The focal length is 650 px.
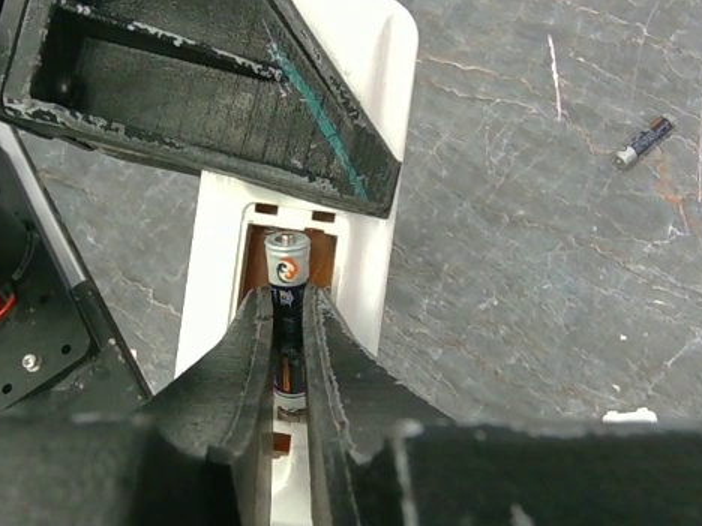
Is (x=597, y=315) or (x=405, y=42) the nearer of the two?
(x=405, y=42)

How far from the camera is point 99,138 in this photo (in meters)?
0.131

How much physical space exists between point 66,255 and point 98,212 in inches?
1.39

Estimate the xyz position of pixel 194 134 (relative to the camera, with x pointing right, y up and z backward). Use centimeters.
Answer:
(-3.5, 2.8, -13.9)

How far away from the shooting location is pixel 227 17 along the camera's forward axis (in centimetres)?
13.8

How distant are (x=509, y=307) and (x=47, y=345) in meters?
0.264

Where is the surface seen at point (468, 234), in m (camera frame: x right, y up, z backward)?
(0.066, 0.017, -0.376)

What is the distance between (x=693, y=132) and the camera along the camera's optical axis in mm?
385

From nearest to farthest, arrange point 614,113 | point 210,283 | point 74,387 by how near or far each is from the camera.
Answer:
point 210,283
point 74,387
point 614,113

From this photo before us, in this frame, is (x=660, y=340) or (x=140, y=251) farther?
(x=140, y=251)

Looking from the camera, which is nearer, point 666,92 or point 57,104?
point 57,104

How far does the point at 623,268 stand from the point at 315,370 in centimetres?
29.6

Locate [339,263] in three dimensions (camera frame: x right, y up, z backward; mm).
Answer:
(-3, 0, -153)

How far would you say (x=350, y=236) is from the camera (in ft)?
0.502

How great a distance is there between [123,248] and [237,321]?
0.310 metres

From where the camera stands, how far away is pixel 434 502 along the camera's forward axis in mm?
39

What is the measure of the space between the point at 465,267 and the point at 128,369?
20.0 centimetres

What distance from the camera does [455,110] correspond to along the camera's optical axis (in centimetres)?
41.5

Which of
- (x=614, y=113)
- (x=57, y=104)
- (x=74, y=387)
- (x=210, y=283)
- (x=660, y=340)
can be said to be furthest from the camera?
(x=614, y=113)

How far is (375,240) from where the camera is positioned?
156 mm

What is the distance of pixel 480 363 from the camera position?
344 mm

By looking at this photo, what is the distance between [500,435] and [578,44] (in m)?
0.439

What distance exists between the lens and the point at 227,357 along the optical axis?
0.100 metres
